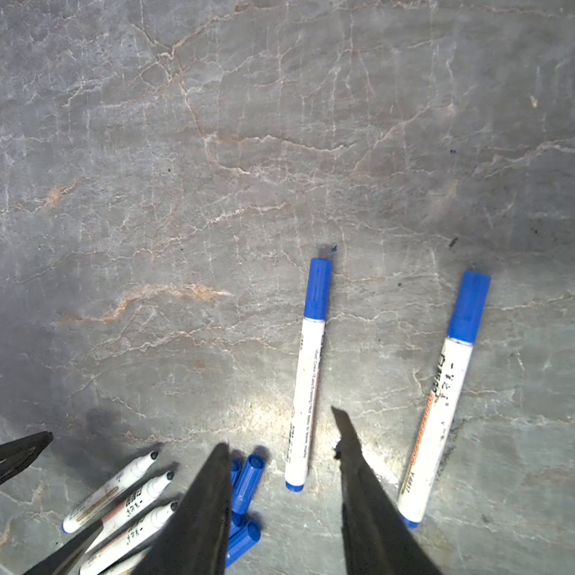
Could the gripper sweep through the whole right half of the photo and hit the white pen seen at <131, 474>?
no
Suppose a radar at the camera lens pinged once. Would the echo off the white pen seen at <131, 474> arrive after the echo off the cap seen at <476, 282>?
yes
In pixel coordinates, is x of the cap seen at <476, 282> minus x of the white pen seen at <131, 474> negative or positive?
positive
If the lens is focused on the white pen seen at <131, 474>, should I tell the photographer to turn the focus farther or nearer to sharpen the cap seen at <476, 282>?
nearer
